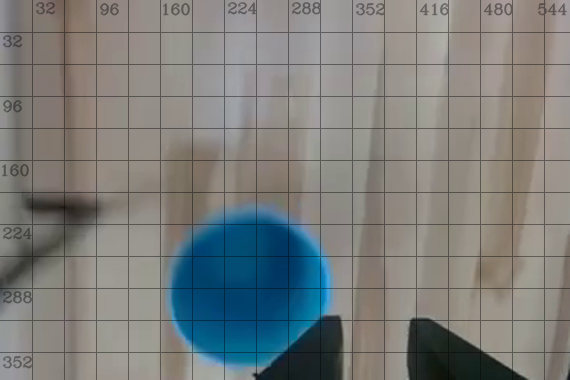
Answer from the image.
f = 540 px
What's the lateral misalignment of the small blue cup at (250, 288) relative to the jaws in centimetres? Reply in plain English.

To line the gripper up with the small blue cup at (250, 288), it needs to move 5.7 centimeters left.

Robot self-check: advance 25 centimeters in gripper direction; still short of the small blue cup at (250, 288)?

no

